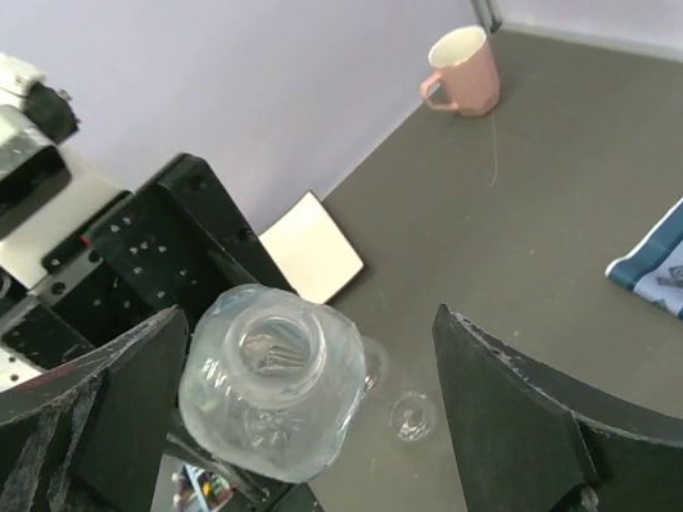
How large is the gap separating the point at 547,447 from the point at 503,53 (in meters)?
0.872

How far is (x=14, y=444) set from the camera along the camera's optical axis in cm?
6.2

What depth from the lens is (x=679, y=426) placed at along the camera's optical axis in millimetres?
72

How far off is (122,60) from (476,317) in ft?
1.809

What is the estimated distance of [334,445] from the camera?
0.581 ft

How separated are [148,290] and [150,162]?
21.70 inches

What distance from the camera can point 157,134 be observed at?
706 mm

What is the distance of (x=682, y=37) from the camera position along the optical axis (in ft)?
2.184

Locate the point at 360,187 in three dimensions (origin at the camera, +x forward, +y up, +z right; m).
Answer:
(0.817, 0.110, 0.030)

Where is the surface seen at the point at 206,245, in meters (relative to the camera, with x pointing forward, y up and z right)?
(0.236, 0.005, -0.064)

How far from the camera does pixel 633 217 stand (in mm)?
566

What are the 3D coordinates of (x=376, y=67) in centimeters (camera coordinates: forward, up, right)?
(84.8, 31.9, 5.9)

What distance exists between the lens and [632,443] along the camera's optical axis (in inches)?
2.35

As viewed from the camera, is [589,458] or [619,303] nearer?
[589,458]

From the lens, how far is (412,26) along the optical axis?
2.777 feet

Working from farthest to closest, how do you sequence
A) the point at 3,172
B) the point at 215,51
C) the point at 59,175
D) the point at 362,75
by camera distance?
1. the point at 362,75
2. the point at 215,51
3. the point at 59,175
4. the point at 3,172

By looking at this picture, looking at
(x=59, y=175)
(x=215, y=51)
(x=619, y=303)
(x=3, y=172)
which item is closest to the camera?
(x=3, y=172)

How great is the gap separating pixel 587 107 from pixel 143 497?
73.4 centimetres

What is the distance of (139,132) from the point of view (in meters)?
0.693

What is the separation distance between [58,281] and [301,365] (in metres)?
0.113

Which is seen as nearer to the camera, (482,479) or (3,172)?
(482,479)

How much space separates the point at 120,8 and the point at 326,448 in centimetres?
63.7

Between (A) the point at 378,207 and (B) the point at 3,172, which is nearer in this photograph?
(B) the point at 3,172
